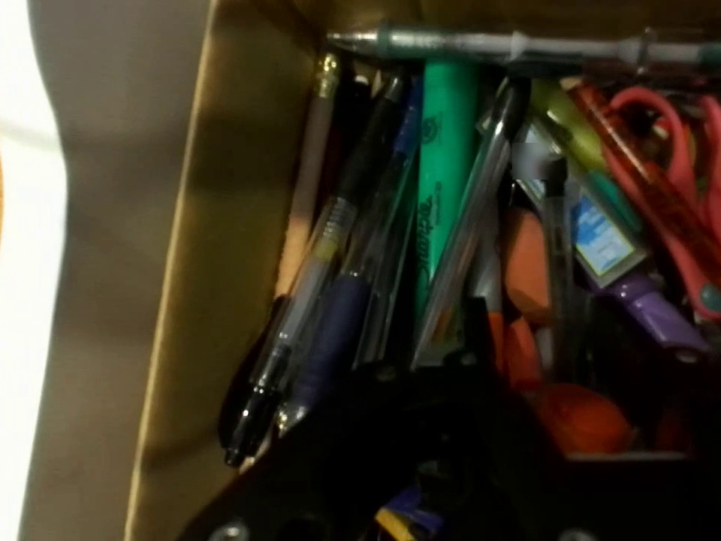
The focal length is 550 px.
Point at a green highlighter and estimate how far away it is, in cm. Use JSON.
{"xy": [449, 113], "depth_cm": 17.3}
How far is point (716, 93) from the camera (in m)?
0.155
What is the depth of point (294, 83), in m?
0.164
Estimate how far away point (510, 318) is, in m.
0.185
